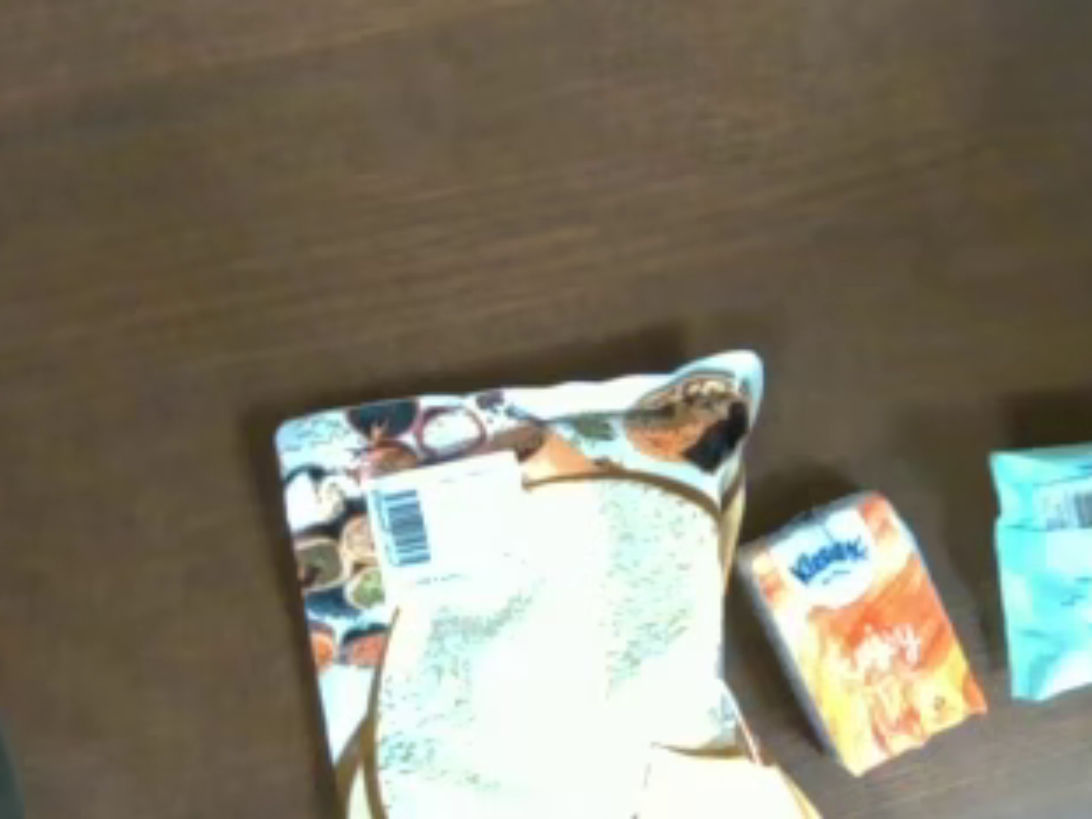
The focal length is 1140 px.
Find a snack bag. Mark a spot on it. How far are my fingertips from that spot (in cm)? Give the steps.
Where the fingertips would meet: pixel (574, 761), depth: about 9.5 cm
Snack bag: pixel (838, 579), depth: about 34.9 cm
Forward = object depth - fingertip depth = 34.9 - 9.5 = 25.4 cm
Right of the fingertips: about 7.8 cm
Down from the fingertips: about 3.4 cm
Distance = sqrt(forward^2 + right^2 + down^2) = sqrt(25.4^2 + 7.8^2 + 3.4^2) = 26.8 cm
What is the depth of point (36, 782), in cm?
34.4
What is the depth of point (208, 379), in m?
0.369
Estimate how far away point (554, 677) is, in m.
0.346
